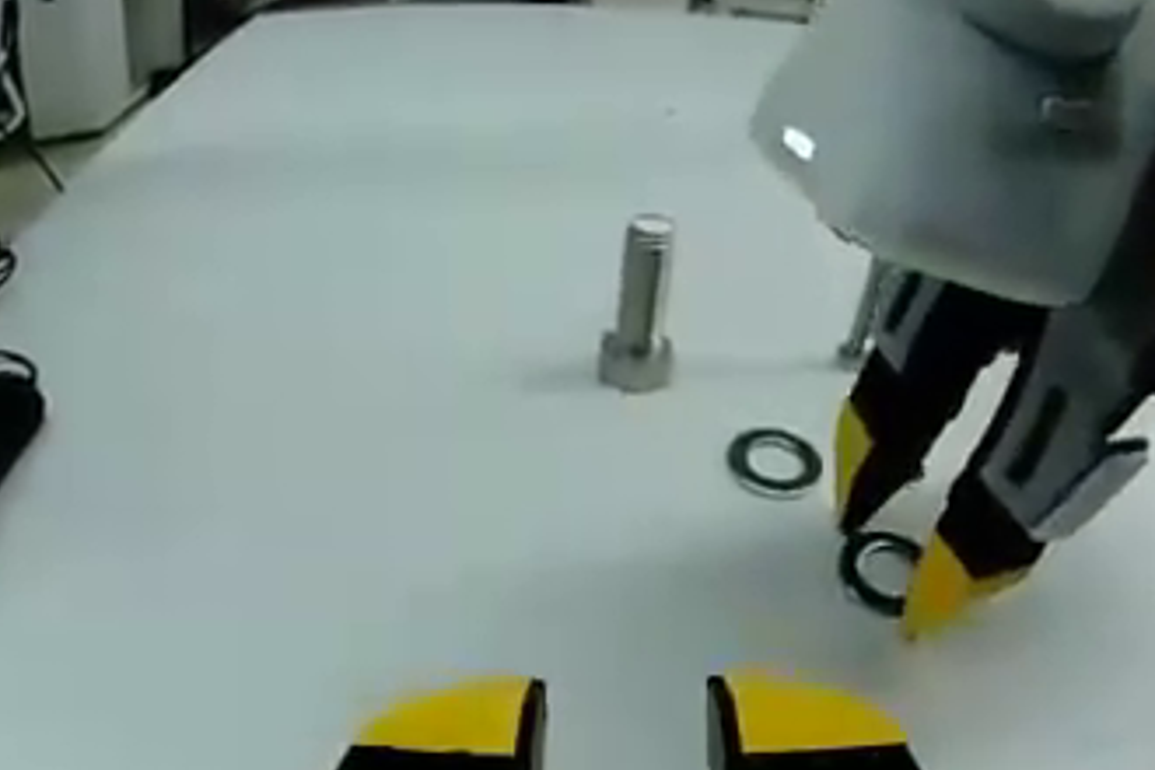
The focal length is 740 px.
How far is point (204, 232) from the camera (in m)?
0.383
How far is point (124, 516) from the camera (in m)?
0.215
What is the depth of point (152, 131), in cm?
53.1
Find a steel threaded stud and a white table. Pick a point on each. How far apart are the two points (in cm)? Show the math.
Steel threaded stud: pixel (642, 302), depth ≈ 28.4 cm
White table: pixel (327, 376), depth ≈ 28.9 cm
Difference in the image plane ≈ 13.2 cm
Depth difference = 28.9 − 28.4 = 0.5 cm
Straight-line distance = √(difference in the image plane² + depth difference²) = √(13.2² + 0.5²) = 13.2 cm
